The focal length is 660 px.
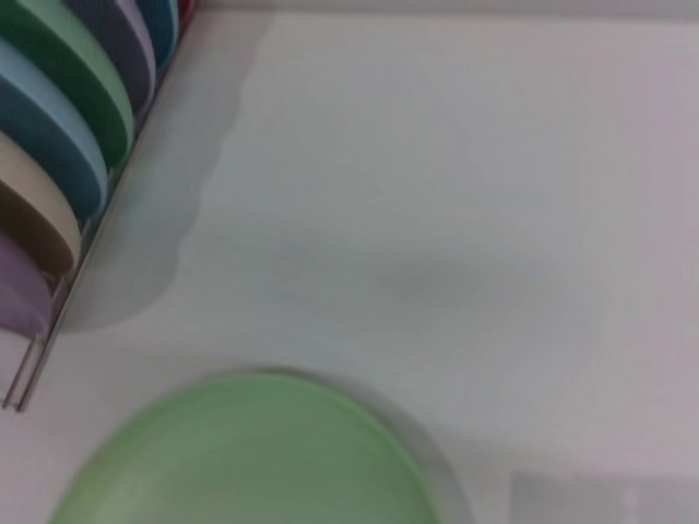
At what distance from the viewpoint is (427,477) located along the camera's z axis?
0.288 m

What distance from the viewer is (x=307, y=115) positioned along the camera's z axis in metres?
0.392

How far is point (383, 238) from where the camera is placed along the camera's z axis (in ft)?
1.126

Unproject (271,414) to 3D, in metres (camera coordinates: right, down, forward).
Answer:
(-0.041, 0.072, 0.316)

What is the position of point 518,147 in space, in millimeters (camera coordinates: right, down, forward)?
(84, -60, 344)

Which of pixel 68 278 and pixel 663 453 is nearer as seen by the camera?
pixel 663 453

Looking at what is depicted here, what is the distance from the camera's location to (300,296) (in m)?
0.342

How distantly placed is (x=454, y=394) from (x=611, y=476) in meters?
0.071

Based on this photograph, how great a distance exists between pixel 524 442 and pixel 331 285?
0.121m

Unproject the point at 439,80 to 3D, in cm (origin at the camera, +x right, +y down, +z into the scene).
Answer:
(4.7, -10.4, 37.6)

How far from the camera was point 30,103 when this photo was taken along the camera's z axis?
0.281m

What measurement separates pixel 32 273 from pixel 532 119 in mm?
256

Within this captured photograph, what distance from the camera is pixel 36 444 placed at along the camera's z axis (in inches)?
13.78

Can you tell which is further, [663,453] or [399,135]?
[399,135]

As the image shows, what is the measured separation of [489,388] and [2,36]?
0.857 ft

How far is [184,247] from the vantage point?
0.376m

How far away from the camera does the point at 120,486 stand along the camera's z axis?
0.321 m

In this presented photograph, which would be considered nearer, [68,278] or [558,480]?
[558,480]

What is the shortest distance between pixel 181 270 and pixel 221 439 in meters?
0.101

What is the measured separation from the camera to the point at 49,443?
34.8cm

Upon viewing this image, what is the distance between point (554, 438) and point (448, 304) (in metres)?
0.077
